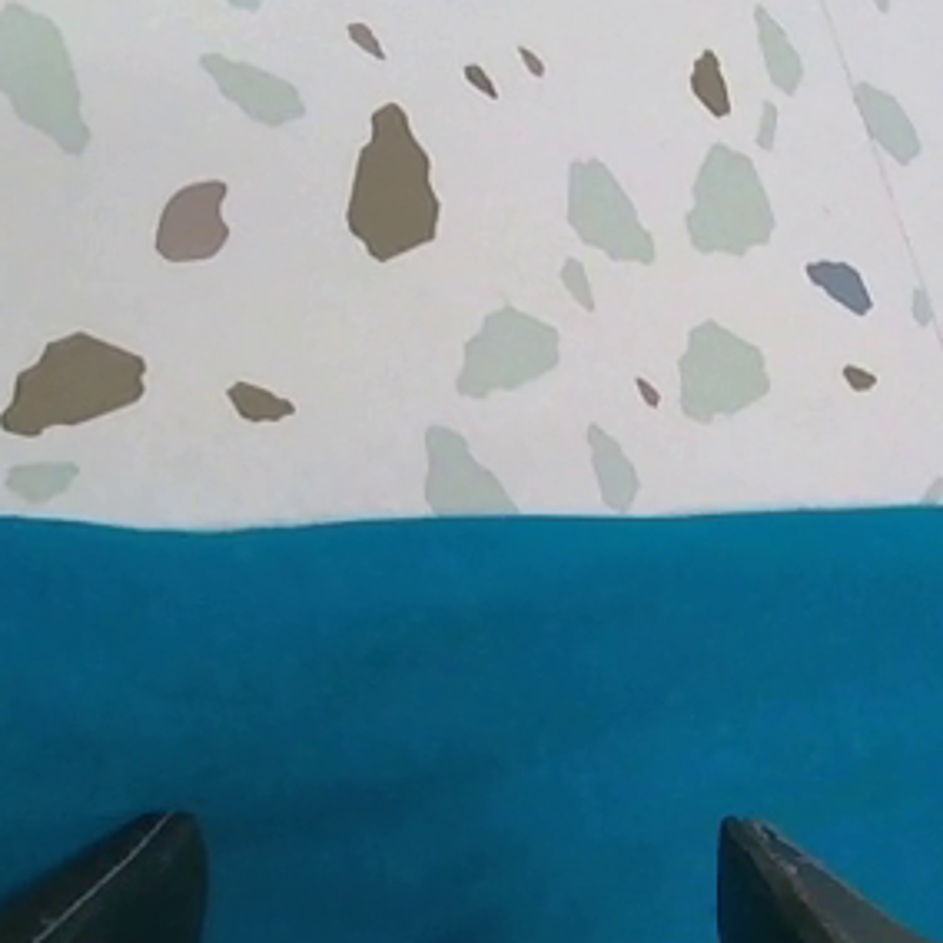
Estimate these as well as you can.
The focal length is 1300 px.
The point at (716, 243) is zero millimetres above the table.
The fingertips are twenty-three millimetres off the table.
